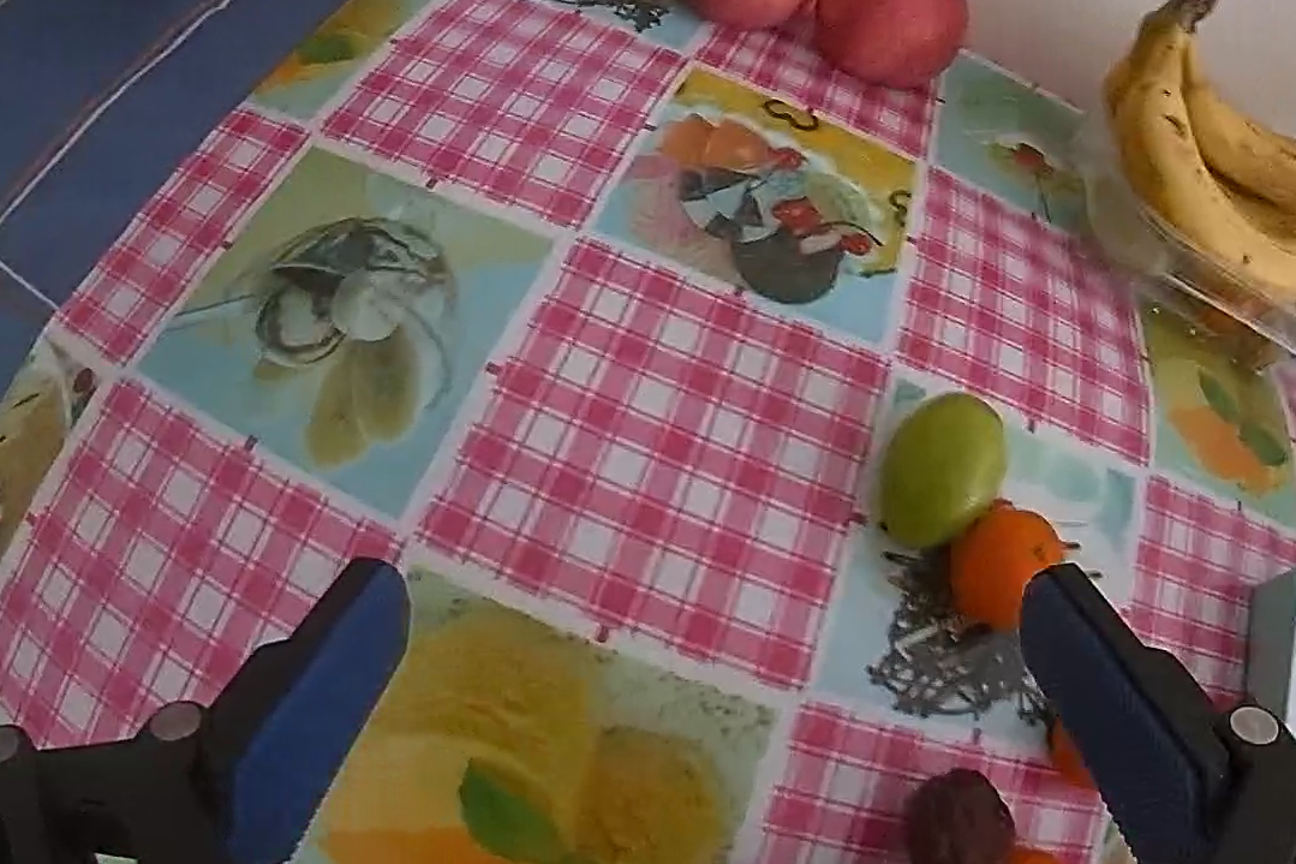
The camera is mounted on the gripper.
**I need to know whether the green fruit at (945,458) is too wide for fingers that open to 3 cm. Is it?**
Yes

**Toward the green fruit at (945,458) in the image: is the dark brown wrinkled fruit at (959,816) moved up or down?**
up

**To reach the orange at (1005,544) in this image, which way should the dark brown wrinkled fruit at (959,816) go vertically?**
up

